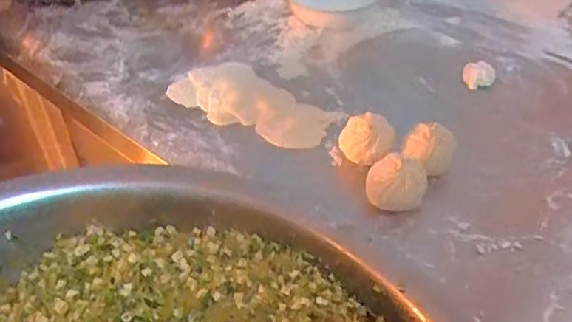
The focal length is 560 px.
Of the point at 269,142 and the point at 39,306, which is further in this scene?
the point at 269,142

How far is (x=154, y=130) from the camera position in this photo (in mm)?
836

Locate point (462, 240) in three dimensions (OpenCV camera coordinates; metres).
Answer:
(0.204, 0.091, 0.648)

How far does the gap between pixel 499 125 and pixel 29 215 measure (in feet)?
2.123

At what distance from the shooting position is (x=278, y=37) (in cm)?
106.2

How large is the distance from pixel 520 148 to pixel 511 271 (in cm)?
24.6

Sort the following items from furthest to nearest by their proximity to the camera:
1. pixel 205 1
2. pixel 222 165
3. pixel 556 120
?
pixel 205 1
pixel 556 120
pixel 222 165

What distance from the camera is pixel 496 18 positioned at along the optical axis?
1.130m

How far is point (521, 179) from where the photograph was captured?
73.9cm

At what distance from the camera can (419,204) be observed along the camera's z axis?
0.678 meters

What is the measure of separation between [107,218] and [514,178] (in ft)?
1.719

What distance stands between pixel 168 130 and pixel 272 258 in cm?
30.4

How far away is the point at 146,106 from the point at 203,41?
0.318 m

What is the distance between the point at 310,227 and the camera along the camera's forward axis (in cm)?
61.6

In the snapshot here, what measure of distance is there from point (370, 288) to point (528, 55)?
2.159 feet

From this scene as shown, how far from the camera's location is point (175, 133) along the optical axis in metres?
0.823

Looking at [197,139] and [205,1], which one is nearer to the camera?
[197,139]

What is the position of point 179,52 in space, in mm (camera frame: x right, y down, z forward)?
(-193, -198, 1023)

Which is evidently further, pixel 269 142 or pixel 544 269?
pixel 269 142

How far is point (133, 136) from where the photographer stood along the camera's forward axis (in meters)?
0.833

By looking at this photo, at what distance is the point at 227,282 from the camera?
588 mm

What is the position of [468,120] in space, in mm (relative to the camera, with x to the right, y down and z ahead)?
(266, -59, 821)

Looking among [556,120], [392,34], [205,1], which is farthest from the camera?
[205,1]
